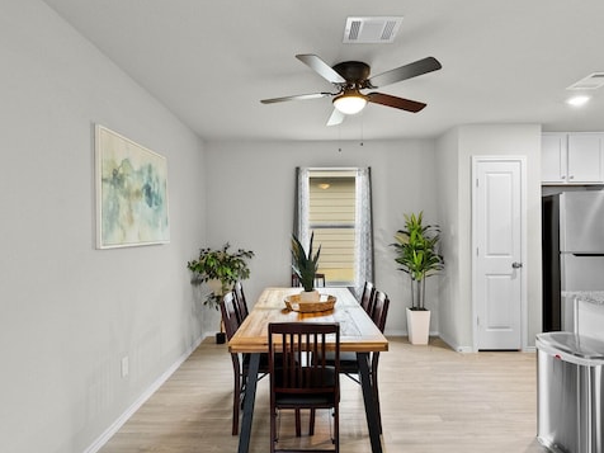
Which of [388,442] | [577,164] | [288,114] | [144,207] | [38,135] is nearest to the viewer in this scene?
[38,135]

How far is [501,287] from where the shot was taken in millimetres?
4765

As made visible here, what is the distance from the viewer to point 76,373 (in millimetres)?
2439

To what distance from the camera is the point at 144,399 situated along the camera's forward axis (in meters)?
3.41

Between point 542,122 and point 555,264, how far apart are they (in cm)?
158

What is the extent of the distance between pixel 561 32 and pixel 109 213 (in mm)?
3104

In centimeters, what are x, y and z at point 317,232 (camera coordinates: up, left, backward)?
(-9, -22, -573)

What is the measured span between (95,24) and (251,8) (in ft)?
3.06

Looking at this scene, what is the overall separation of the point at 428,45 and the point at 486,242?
2.77 m

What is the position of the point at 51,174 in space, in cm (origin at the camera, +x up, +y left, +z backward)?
(28, 134, -226)

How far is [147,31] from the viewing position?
2.53 m

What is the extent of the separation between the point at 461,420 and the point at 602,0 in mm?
2772

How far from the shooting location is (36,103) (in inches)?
84.3

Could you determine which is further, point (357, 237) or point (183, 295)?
point (357, 237)

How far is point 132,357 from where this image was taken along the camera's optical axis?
3236 mm

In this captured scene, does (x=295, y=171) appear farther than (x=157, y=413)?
Yes

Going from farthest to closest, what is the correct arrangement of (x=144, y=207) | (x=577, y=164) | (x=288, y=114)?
(x=577, y=164) → (x=288, y=114) → (x=144, y=207)

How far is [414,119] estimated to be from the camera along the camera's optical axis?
4600 millimetres

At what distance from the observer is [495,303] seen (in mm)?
4764

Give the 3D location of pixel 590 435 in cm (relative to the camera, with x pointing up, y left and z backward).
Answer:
(-118, -163, -234)

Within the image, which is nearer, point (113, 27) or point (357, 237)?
point (113, 27)

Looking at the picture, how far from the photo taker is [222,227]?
5654 millimetres

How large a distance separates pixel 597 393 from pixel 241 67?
3043 mm
